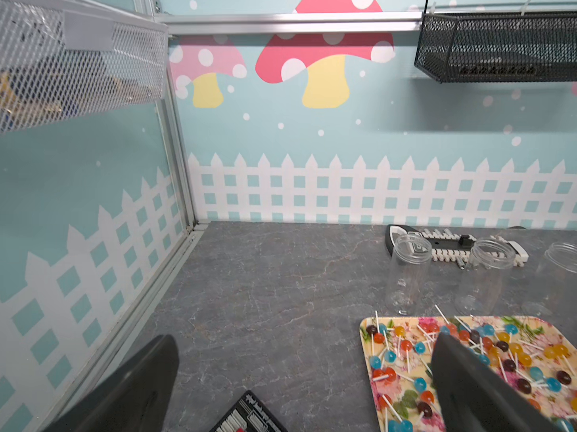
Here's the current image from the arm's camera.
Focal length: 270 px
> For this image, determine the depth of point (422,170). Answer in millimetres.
That's 635 mm.
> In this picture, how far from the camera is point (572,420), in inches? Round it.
It's about 12 in away.
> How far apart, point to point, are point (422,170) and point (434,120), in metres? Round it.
It comes to 0.11 m.
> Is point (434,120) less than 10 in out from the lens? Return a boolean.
False
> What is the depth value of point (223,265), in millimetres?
The depth is 549 mm.
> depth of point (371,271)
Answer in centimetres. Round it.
The depth is 52 cm.
